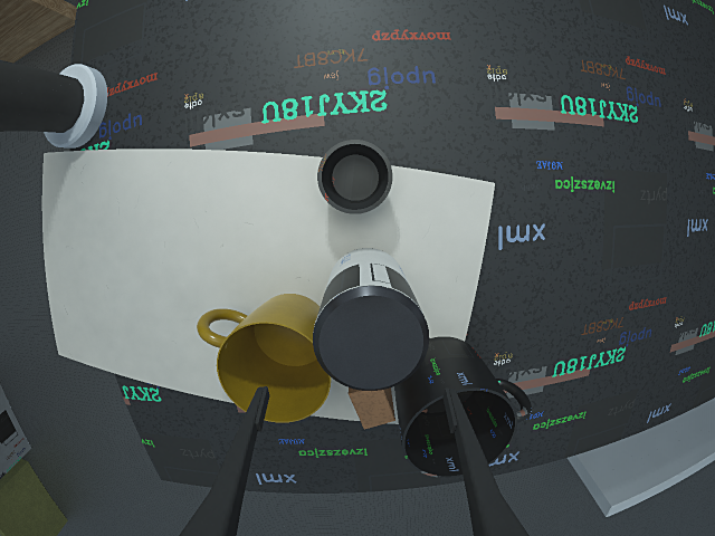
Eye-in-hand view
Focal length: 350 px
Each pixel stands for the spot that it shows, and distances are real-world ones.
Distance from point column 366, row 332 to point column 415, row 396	9.7 cm
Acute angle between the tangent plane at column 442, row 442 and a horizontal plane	89°
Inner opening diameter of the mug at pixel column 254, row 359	8.2 cm
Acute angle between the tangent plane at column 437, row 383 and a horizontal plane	90°
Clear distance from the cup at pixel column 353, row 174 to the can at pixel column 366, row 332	3.2 cm
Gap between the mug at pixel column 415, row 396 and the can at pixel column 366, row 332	4.1 cm
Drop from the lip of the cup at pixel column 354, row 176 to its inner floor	3.5 cm
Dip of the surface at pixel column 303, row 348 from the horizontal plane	0°
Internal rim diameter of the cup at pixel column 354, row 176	4.8 cm
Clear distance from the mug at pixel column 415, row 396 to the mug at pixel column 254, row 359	6.1 cm
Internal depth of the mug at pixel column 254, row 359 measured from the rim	7.8 cm
